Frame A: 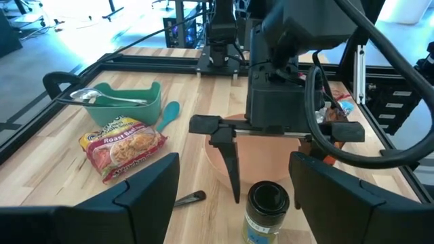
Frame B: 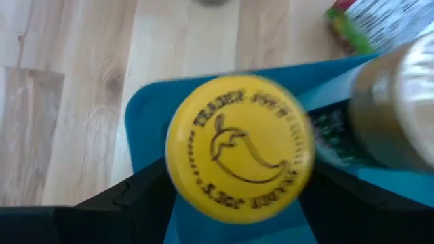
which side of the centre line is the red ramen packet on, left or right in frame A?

left

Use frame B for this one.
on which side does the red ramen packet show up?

right

